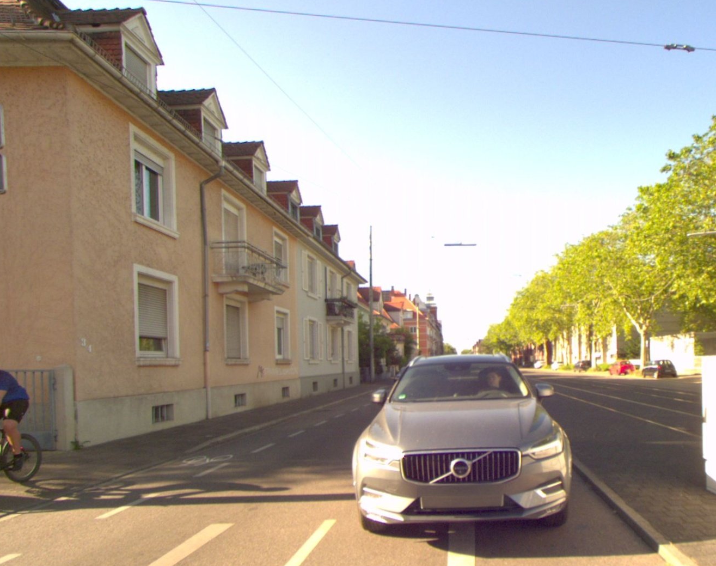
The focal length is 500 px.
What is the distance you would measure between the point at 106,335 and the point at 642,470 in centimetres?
1051

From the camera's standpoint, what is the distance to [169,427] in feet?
42.4

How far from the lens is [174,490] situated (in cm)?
740

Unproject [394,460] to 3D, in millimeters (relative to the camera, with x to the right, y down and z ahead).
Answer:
(294, 1397, 3790)

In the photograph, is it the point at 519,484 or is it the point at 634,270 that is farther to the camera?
the point at 634,270

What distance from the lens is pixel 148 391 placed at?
40.9 ft

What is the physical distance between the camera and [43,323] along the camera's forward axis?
1060 centimetres

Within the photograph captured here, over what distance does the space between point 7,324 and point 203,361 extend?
16.1 feet

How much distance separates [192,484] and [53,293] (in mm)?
5037

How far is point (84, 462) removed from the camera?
9640 mm

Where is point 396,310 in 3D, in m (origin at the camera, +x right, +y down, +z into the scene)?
(6.56, 4.52, 79.68)

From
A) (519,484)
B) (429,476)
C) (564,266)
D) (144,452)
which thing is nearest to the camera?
(519,484)

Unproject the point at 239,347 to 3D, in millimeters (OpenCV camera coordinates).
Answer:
(-3791, 2271, 17577)

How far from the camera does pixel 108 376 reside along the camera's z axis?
11.3m

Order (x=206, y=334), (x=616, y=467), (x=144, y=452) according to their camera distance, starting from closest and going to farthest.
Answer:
(x=616, y=467), (x=144, y=452), (x=206, y=334)

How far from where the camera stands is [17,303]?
1075 cm

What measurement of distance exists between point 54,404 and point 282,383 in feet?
35.5

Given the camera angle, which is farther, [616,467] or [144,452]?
[144,452]

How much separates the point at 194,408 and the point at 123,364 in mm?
2907

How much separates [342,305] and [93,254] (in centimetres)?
1718

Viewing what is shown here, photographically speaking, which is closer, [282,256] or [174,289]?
[174,289]

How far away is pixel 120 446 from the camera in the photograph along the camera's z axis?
11.1 meters

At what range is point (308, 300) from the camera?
81.4 feet
